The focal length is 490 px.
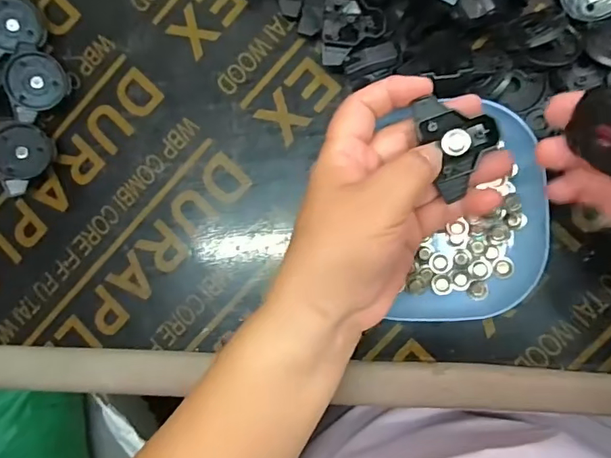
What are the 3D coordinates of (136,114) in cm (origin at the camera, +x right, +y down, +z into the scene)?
(-13.1, -8.9, 38.6)

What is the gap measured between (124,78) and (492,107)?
27.4 centimetres

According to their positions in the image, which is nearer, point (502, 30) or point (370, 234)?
point (370, 234)

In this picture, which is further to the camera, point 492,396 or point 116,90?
point 116,90

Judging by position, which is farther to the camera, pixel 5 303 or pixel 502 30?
pixel 5 303

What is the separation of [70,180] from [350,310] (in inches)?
10.64

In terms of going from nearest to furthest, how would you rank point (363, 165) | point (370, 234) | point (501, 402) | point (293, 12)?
point (370, 234) < point (363, 165) < point (501, 402) < point (293, 12)

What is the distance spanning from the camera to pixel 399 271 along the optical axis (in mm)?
263

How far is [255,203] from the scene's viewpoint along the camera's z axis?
0.370 meters

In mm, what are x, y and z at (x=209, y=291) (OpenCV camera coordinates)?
(-73, 47, 370)

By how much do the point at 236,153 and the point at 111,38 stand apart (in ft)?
0.456

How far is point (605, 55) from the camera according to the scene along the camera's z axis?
1.042 feet

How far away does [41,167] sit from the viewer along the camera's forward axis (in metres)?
0.386

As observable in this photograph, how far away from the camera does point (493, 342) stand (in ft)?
1.101

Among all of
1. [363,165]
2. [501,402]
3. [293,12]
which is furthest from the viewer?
[293,12]

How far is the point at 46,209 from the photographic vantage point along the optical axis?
15.54 inches

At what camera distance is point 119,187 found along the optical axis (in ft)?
1.270

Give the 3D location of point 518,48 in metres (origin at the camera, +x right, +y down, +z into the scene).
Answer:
(0.137, -0.116, 0.322)

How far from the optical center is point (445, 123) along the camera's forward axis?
0.279 m

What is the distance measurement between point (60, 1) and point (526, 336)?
436 millimetres

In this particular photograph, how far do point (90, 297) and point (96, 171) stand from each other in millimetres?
100

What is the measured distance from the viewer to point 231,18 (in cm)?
37.7

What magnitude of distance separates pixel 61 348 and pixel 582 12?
45.0 cm
